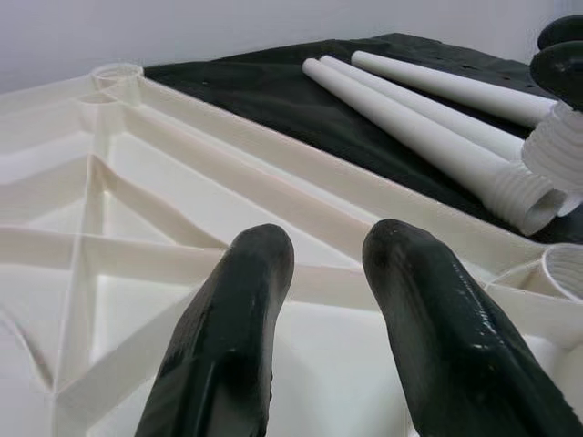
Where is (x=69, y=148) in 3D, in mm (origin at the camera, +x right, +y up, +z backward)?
(-184, 56, -303)

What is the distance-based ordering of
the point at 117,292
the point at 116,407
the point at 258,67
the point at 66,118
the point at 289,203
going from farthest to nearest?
the point at 258,67 > the point at 66,118 > the point at 289,203 > the point at 117,292 > the point at 116,407

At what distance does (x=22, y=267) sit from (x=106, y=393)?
0.310 ft

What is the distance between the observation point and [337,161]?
0.835ft

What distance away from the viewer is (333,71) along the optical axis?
45.3 centimetres

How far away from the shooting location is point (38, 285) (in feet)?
0.595

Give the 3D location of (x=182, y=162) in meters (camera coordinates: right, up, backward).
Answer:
(-0.086, 0.042, -0.287)

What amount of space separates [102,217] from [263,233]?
177 millimetres

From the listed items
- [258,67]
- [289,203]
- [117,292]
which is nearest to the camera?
[117,292]

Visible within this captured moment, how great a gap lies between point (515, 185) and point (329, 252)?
0.425ft

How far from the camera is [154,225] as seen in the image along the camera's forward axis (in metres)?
0.232

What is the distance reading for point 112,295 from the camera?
181mm

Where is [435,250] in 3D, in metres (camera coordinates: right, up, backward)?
(0.028, -0.007, -0.074)

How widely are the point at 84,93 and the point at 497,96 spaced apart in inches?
16.56

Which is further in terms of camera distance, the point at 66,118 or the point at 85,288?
the point at 66,118

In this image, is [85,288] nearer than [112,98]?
Yes

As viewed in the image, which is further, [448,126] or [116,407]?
[448,126]

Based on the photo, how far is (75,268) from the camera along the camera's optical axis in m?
0.190

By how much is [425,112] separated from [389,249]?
1.041 ft

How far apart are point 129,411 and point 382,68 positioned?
49.3 centimetres

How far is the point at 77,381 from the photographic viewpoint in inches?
5.44

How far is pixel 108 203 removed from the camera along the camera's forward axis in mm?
241

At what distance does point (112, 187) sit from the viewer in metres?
0.258
